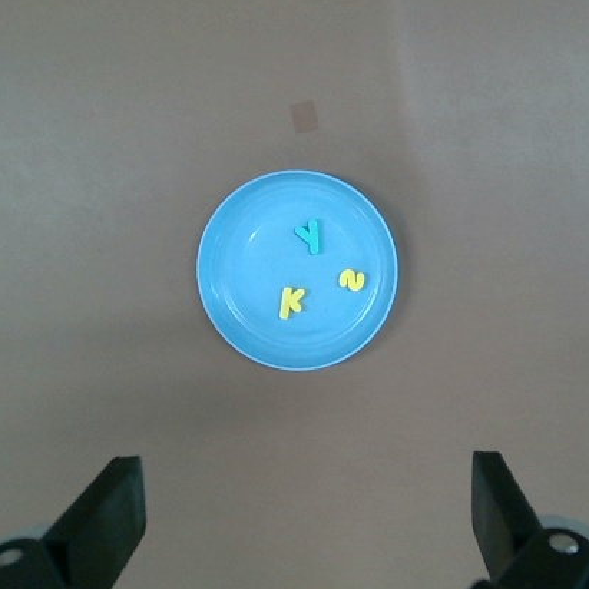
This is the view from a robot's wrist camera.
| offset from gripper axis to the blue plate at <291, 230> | 4.5 centimeters to the left, then 5.2 centimeters up |
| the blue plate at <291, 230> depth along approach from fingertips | 40.2 centimeters |
